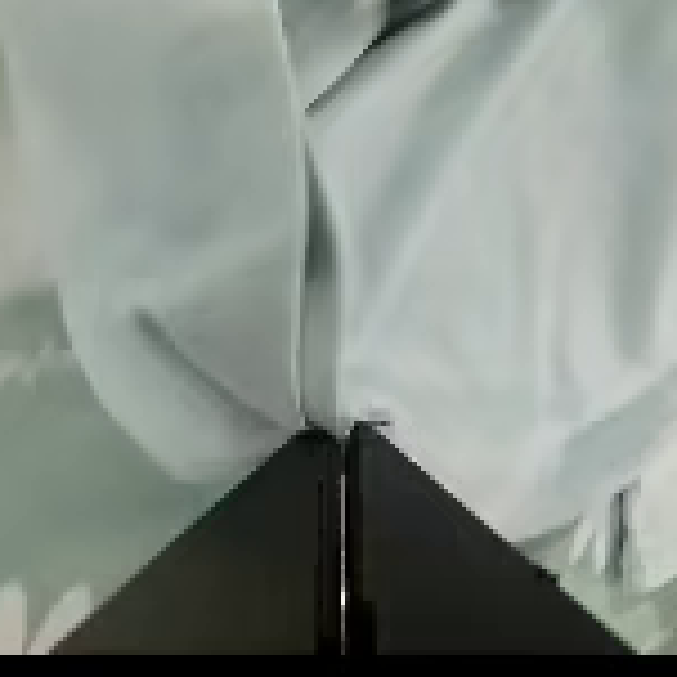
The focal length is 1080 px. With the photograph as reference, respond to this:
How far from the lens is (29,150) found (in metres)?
0.27

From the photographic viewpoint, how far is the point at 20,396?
289 millimetres

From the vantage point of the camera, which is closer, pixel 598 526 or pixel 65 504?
pixel 65 504

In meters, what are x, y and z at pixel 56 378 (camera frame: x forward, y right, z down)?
(0.295, -0.077, 0.011)

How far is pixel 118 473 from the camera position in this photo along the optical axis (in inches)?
12.37

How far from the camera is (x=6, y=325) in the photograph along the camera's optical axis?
0.28 meters

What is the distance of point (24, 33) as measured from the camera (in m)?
0.26

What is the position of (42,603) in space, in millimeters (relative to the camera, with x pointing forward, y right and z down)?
(307, -83, 74)

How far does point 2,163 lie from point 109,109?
1.23 inches

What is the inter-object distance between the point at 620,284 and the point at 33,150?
266 millimetres

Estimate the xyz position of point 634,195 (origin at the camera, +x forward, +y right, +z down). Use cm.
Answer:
(44.2, 12.2, -5.9)

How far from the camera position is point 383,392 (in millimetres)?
371

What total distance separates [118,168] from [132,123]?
1.2 centimetres

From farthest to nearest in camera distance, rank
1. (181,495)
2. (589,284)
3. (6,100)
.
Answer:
(589,284)
(181,495)
(6,100)

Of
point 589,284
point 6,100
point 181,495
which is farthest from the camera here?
point 589,284

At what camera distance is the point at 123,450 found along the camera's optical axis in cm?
31.4

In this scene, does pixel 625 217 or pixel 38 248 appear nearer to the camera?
pixel 38 248

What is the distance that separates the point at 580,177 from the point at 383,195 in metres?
0.11

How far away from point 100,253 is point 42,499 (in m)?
0.07

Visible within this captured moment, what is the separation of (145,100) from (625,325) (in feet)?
0.83

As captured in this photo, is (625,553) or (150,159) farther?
(625,553)

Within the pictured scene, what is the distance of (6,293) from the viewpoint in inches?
11.03

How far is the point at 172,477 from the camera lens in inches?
12.85
